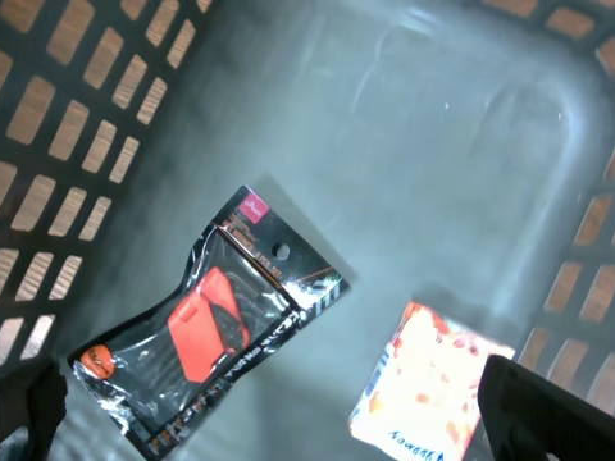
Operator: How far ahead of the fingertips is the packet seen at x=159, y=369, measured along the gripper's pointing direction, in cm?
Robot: 10.0 cm
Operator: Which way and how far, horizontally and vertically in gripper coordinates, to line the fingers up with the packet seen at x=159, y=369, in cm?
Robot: 6.1 cm left, 9.6 cm down
